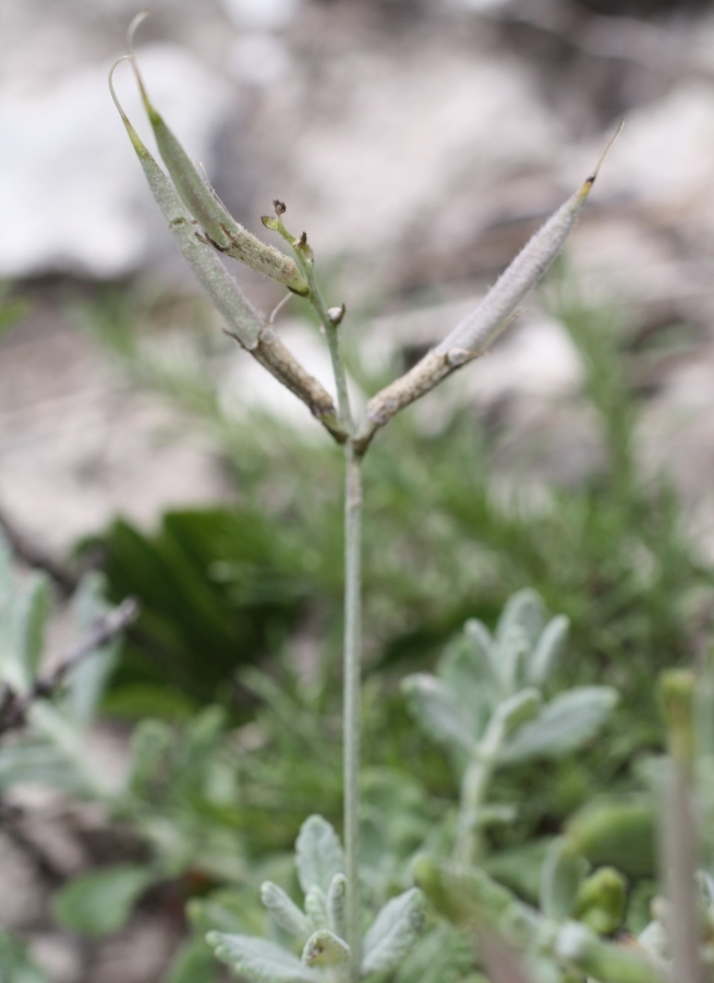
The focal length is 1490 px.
Not the pixel distance, the real one: how far is the green leaf near (95, 662) from the seed pod near (481, 317)? Answer: They're about 11.7cm apart.
The seed pod near (481, 317) length? Answer: I'd say 4.1cm.
The seed pod near (481, 317) width? Answer: About 0.3cm.
Which one's nearer, the green leaf near (95, 662) or the green stem near (349, 608)? Answer: The closer one is the green stem.
Depth to the curved seed pod near (230, 291), please. Answer: It's about 14.2cm away.
please estimate depth for the seed pod near (481, 317) Answer: Depth: 14.8cm.
The curved seed pod near (230, 291) — real length? Answer: About 4.1cm, I think.
